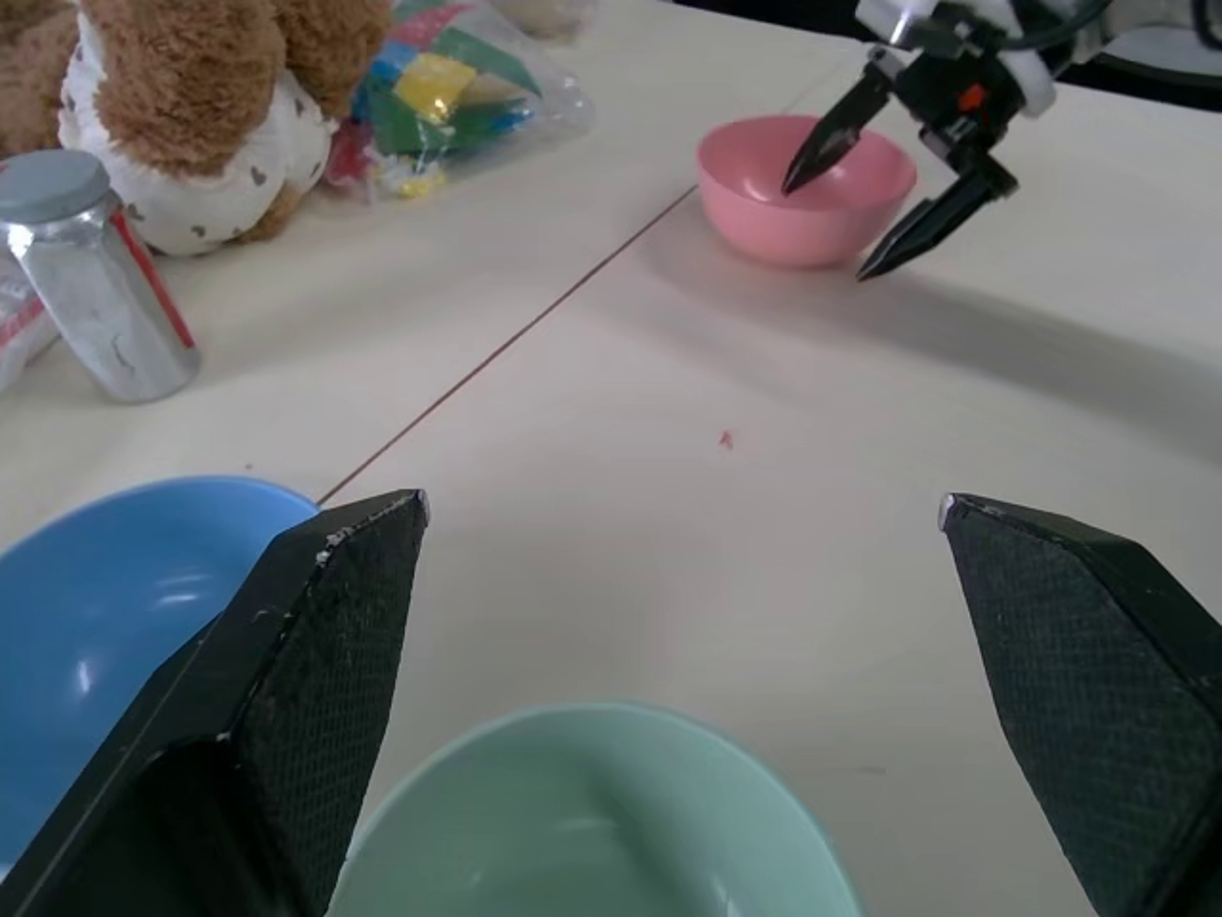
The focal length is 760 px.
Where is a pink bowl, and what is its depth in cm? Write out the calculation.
Position in the image: (825, 224)
Opposite edges: (701, 191), (909, 191)
Size in pixels = 909 - 701 = 208 px
Actual size ~ 10.6 cm
Distance = focal length * actual size / size in pixels = 760 * 10.6 / 208 = 38.7 cm
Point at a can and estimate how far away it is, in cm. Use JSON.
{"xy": [65, 228], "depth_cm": 29.1}
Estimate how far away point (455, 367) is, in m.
0.367
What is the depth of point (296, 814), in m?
0.063
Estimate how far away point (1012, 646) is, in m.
0.085
